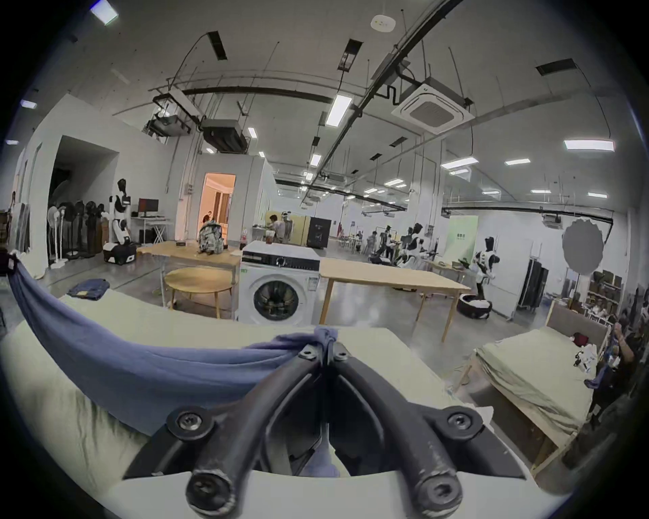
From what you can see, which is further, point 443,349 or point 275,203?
point 275,203

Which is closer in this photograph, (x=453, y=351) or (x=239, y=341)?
(x=239, y=341)

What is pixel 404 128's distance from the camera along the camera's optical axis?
5.395 metres

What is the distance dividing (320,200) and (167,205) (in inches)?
224.41

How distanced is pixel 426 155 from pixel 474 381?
6.957 m

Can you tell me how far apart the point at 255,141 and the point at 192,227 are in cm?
489.3

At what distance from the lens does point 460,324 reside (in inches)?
99.92

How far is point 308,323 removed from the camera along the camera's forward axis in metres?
1.502

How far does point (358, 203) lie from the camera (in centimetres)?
760.1

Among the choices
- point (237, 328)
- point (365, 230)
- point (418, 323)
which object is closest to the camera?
point (237, 328)

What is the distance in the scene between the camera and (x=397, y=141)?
21.256 feet

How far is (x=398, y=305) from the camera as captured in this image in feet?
10.465

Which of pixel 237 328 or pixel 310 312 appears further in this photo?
pixel 310 312

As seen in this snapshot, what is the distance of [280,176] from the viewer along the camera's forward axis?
8.078 m

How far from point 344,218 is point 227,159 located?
4.926 m

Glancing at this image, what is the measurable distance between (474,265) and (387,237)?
143.30 inches

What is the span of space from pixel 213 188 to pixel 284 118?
12.429 ft

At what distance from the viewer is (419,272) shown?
2279mm

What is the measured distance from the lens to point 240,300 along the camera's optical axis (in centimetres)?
135.9

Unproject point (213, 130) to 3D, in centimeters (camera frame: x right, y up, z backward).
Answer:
(-295.4, 342.6, -381.0)

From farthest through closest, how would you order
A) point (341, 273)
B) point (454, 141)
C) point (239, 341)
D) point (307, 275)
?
point (454, 141), point (341, 273), point (307, 275), point (239, 341)

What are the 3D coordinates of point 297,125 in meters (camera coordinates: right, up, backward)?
(-1.087, 5.500, -6.637)

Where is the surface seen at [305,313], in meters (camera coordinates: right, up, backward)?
(-0.153, -0.430, -1.479)
